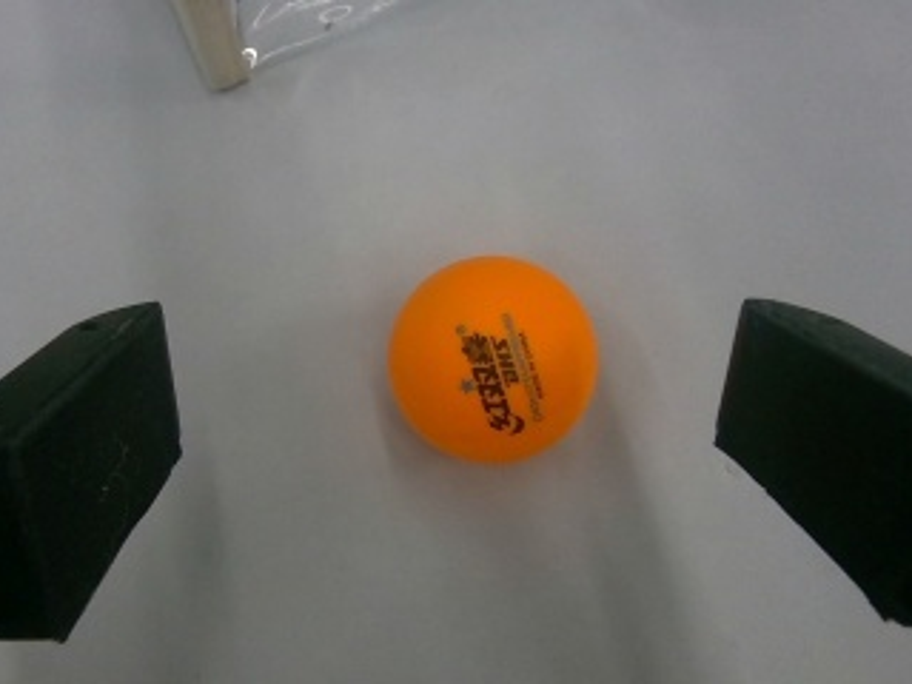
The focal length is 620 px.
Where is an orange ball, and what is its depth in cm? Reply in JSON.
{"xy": [494, 349], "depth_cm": 10.2}
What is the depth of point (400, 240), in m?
0.149
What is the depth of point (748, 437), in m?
0.088
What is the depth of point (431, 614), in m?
0.129
